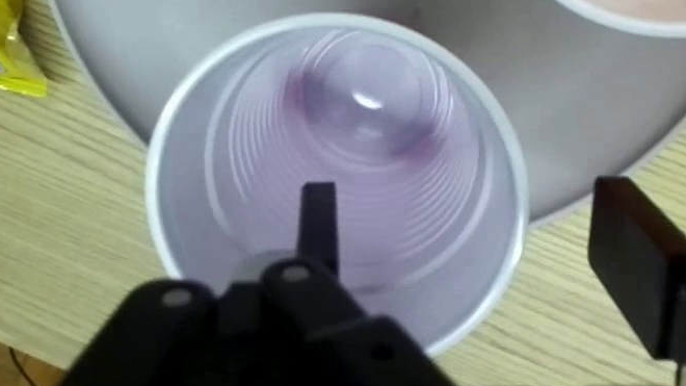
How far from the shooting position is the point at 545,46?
27.9cm

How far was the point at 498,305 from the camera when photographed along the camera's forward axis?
1.049 ft

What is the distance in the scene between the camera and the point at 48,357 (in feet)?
1.177

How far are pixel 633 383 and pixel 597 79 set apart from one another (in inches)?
5.10

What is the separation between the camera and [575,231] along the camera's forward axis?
305mm

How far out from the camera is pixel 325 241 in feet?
0.454

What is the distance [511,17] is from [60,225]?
21.1cm

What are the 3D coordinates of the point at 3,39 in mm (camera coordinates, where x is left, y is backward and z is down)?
(128, -283, -58)

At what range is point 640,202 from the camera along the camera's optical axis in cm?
15.2

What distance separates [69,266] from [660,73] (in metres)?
0.257

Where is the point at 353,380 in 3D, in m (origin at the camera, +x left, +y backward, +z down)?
(-0.001, -0.093, 0.022)

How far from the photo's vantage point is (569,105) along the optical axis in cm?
28.3

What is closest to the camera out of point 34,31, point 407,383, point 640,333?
point 407,383

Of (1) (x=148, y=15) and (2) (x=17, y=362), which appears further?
(2) (x=17, y=362)

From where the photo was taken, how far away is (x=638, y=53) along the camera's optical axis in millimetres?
275

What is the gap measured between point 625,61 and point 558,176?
0.048m

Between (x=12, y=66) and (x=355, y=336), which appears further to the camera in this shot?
(x=12, y=66)

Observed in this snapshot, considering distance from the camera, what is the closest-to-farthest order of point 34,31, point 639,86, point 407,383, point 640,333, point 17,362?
point 407,383 < point 640,333 < point 639,86 < point 34,31 < point 17,362

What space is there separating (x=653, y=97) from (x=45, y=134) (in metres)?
0.244

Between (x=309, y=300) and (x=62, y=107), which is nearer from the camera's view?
(x=309, y=300)

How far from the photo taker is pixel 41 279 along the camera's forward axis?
1.133 feet

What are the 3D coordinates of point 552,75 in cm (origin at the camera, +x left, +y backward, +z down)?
(-7.7, -28.1, -4.4)
